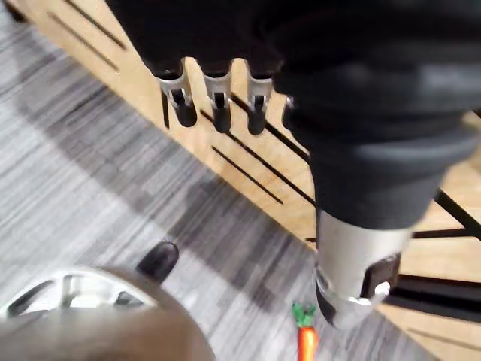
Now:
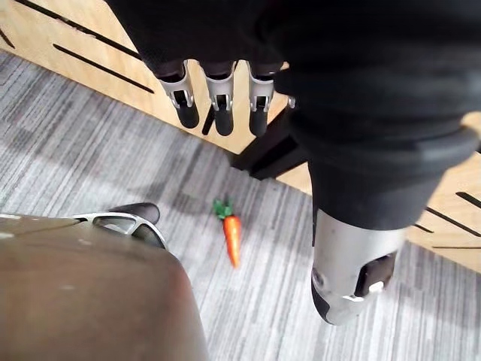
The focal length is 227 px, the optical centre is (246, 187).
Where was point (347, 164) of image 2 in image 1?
on the gripper
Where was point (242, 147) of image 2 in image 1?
hidden
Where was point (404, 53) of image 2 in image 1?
on the gripper
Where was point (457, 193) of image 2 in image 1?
out of view
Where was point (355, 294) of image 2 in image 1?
on the gripper
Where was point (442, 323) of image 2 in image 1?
out of view
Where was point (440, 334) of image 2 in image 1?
out of view
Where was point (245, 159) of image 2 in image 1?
hidden
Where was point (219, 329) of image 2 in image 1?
out of view
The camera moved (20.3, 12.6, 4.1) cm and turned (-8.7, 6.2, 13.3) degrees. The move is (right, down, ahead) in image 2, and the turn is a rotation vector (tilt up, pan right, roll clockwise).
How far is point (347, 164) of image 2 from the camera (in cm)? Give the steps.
Match in image 1: it moves with the camera, so can't triangulate
Depth by eye ≈ 6.6 cm
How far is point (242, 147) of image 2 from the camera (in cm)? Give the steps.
Match in image 1: hidden, so can't triangulate
Depth by eye ≈ 61.0 cm
